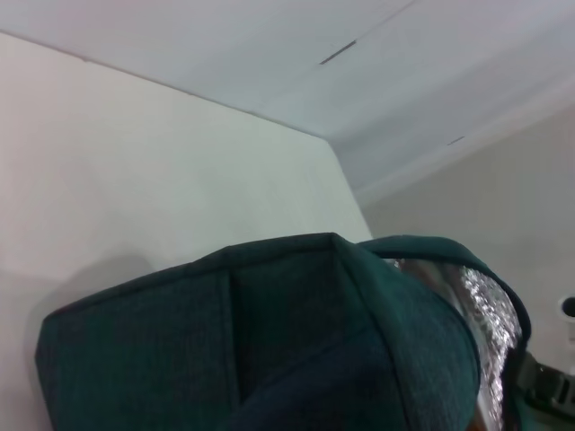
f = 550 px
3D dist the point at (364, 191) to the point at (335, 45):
777 mm
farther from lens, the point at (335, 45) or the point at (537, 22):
the point at (537, 22)
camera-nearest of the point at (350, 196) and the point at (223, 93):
the point at (223, 93)
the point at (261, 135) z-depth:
634 mm
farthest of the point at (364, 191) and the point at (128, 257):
the point at (364, 191)
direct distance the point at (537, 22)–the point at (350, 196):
330 mm
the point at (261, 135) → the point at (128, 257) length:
304 mm
